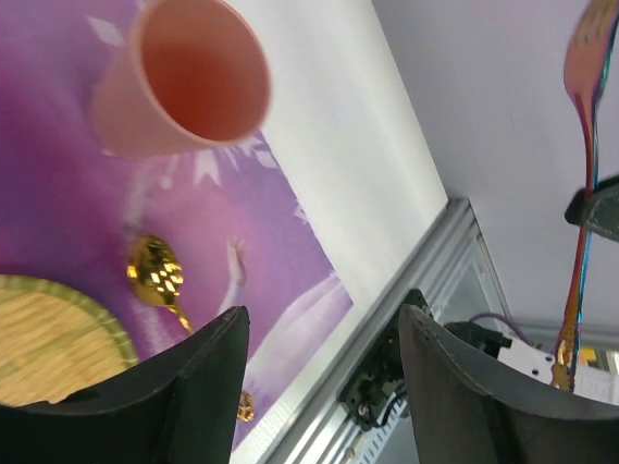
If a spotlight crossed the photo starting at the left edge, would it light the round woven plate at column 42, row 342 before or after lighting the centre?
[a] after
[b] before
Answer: b
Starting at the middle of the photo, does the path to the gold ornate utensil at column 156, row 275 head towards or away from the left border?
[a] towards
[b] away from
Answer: a
